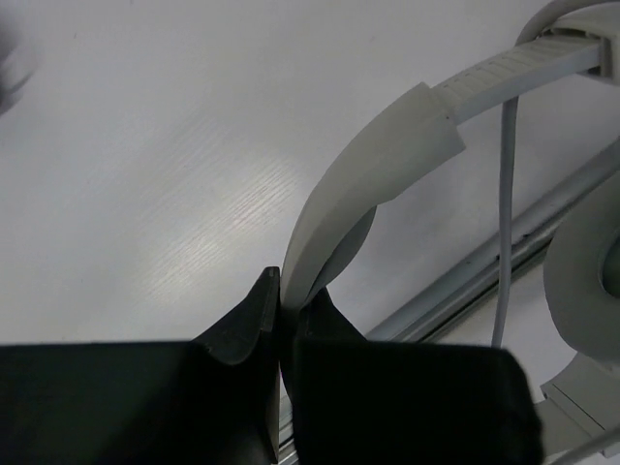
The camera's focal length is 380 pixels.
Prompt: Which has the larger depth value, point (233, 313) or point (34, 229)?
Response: point (34, 229)

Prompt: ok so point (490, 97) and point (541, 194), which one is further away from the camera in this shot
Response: point (541, 194)

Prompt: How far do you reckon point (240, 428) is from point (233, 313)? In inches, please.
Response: 1.5

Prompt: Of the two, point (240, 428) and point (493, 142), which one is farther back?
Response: point (493, 142)

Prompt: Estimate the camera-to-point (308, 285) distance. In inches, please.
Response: 3.9

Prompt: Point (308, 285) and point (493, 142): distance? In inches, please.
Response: 11.3

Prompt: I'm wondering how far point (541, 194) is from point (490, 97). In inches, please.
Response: 11.6

